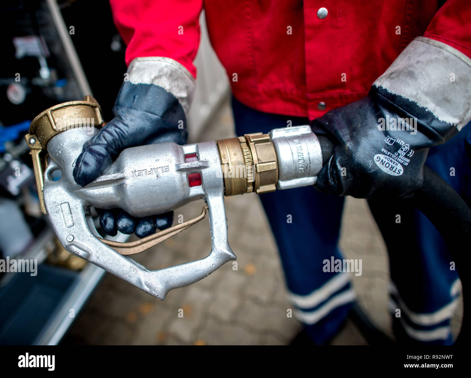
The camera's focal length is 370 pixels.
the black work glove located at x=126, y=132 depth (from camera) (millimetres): 501
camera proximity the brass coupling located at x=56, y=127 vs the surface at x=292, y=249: brass coupling located at x=56, y=127
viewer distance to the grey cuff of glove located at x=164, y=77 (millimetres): 522
